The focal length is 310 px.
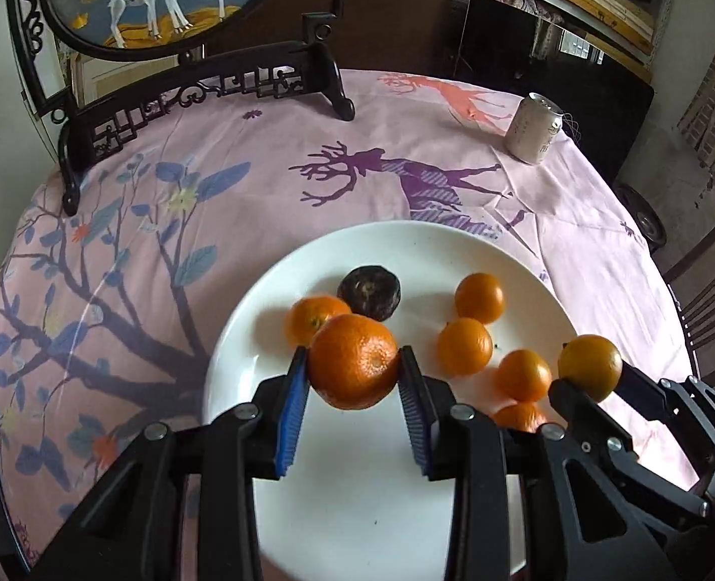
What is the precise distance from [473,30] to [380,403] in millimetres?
2810

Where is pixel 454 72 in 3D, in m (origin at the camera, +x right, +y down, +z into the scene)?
(0.339, -0.743, 0.825)

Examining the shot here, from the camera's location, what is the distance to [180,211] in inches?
9.67

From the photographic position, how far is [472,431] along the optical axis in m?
0.071

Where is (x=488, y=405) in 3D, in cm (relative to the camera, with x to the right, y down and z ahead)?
(8.9, 7.9, 18.6)

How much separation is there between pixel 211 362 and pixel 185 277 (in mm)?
96

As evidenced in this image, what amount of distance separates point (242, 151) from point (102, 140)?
0.693ft

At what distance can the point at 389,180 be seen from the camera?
0.945 feet

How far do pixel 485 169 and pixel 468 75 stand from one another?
0.858m

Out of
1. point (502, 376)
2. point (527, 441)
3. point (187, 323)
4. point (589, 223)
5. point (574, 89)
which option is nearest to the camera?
point (527, 441)

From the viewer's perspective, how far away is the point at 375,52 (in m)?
0.780

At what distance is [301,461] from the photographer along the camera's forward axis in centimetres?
15.9

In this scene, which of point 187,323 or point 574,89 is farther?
point 574,89

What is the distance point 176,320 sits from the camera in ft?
0.651

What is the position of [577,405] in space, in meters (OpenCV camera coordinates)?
(0.098, 0.053, 0.105)

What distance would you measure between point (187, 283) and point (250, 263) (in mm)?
53

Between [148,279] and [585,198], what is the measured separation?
0.510 metres

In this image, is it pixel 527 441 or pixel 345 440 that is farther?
pixel 345 440

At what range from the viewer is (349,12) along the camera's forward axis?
2.180 feet

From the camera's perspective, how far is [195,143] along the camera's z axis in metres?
0.298

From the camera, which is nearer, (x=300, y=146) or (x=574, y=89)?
(x=300, y=146)

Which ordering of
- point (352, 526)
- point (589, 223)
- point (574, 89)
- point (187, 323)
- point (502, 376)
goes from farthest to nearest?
point (574, 89)
point (589, 223)
point (187, 323)
point (502, 376)
point (352, 526)

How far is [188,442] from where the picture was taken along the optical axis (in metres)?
0.072
